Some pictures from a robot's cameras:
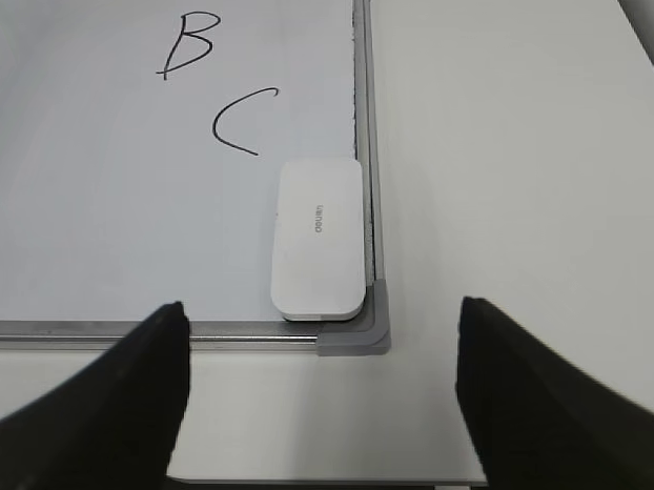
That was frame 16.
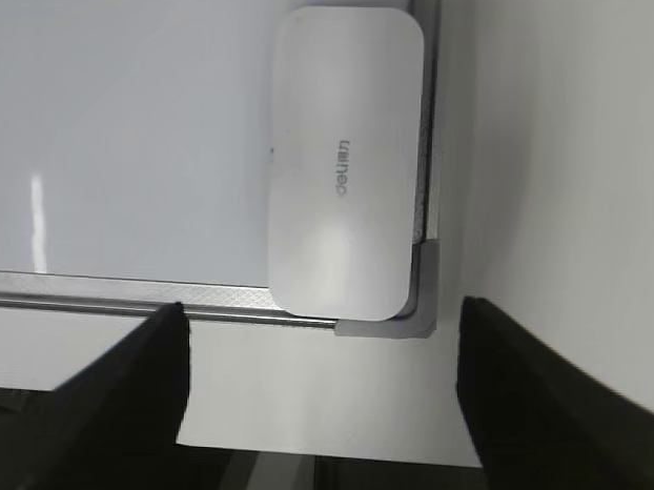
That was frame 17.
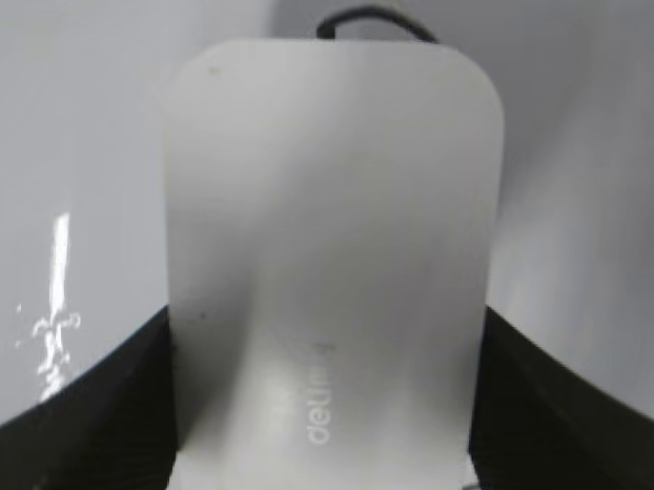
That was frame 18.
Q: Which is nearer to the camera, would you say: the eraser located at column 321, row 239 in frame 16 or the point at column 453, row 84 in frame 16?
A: the eraser located at column 321, row 239 in frame 16
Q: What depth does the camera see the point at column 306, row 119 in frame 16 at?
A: 17.7 in
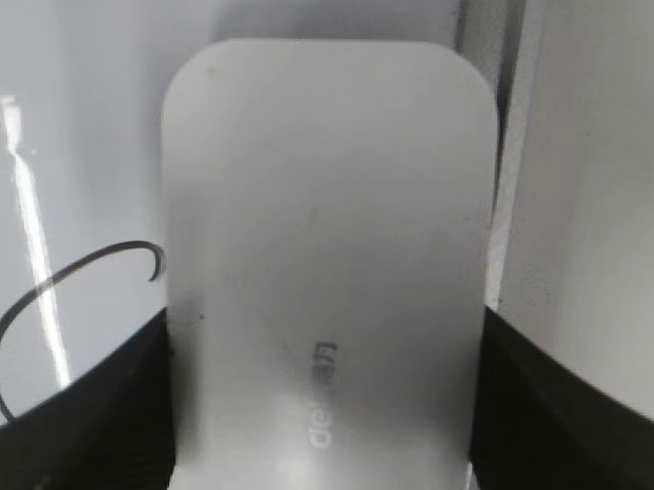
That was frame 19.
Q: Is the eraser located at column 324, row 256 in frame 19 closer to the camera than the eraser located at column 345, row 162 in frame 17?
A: yes
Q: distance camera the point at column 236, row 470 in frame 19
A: 4.1 in
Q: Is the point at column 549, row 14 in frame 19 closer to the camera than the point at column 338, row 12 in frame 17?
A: yes
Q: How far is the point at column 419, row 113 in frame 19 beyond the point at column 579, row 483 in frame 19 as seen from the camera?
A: 1.1 in
